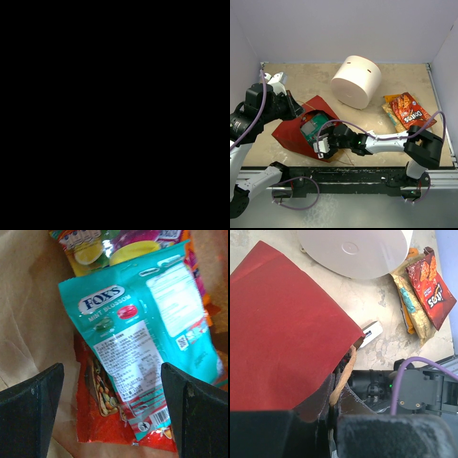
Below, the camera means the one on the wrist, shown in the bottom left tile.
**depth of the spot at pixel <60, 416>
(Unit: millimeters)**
186 millimeters or so.

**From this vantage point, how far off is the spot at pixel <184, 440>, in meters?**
The camera is 0.101 meters from the spot at pixel <184, 440>.

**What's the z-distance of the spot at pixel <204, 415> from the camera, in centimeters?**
Its depth is about 7.8 centimeters.

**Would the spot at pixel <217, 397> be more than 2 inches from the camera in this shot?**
yes

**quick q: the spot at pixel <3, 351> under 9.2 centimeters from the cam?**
no

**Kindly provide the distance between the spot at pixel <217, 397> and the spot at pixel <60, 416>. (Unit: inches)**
Looks like 6.1 inches.

